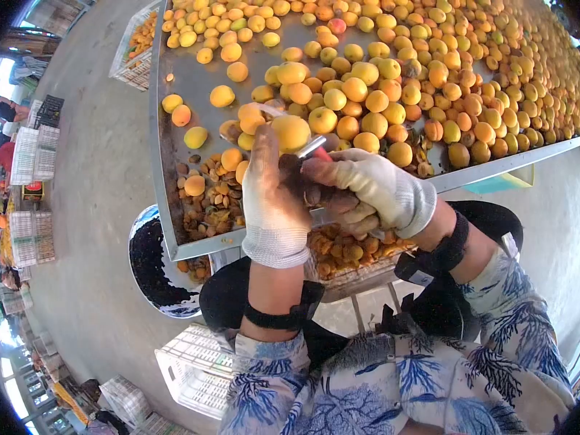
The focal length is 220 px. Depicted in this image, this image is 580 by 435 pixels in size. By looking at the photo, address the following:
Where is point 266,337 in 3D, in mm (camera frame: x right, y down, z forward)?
(-29, 146, 242)

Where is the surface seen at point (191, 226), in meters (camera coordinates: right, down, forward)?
(-0.186, 0.017, 0.392)

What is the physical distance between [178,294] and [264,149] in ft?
2.12

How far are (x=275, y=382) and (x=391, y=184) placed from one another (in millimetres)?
274

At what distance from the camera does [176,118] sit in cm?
38.5

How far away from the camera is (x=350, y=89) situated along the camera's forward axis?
0.954ft

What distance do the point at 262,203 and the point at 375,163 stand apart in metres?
0.11

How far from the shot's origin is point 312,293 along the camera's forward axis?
29.0cm

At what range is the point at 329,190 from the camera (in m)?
0.22

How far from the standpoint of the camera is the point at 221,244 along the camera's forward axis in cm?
34.0

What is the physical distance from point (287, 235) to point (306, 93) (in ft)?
0.78

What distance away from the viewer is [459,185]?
26.9cm

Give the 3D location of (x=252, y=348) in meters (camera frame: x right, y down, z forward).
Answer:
(-0.048, 0.166, 0.243)

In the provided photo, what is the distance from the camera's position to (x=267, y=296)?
0.23 metres

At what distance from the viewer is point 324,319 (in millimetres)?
792

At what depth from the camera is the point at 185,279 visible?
688 millimetres
